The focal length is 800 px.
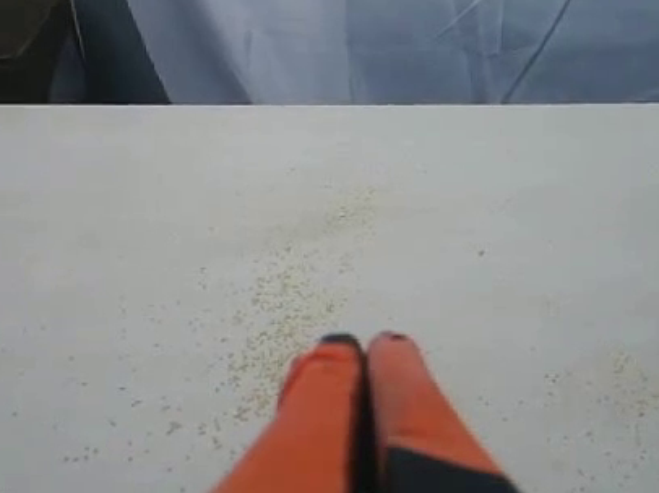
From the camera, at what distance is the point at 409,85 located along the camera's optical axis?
0.835 meters

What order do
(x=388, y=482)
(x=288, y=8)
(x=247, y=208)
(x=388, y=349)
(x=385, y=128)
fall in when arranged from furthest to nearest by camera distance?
(x=288, y=8)
(x=385, y=128)
(x=247, y=208)
(x=388, y=349)
(x=388, y=482)

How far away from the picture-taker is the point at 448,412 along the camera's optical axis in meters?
0.094

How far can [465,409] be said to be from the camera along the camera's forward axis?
0.384 m

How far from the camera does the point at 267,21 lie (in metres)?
0.811

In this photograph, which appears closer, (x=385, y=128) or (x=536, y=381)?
(x=536, y=381)

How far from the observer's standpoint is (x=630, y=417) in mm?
375

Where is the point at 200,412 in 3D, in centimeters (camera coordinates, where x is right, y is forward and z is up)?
(-6.1, 39.0, -7.8)

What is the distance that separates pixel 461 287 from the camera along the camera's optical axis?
0.463 meters

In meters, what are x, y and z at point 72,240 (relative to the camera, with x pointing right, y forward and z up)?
(-0.164, 0.522, 0.004)

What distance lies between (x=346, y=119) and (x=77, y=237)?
0.250 metres

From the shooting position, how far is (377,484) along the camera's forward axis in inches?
3.86

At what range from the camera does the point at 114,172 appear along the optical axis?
1.959ft

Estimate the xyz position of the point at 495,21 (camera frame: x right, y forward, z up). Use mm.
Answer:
(169, 793, 229)

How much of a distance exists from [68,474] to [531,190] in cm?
34.7

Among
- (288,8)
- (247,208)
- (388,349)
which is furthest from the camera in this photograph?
(288,8)

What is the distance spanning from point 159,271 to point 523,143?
0.984ft

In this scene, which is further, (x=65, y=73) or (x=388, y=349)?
(x=65, y=73)

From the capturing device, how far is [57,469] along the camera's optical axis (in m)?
0.366

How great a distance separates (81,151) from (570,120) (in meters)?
0.395

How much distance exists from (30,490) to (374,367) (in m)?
0.297

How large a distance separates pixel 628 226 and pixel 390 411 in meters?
0.458

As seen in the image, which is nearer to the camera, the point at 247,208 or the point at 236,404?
the point at 236,404
